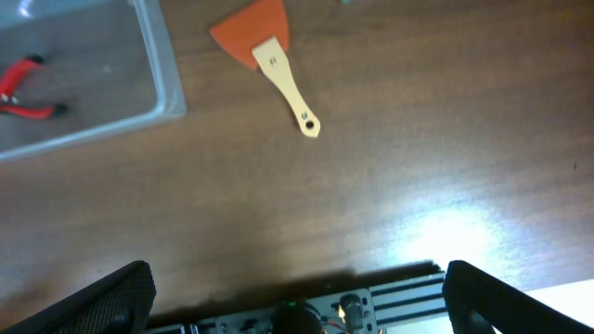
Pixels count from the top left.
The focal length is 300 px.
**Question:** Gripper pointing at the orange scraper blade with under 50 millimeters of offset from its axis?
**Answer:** No

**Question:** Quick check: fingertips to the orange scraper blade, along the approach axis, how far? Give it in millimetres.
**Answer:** Roughly 337 millimeters

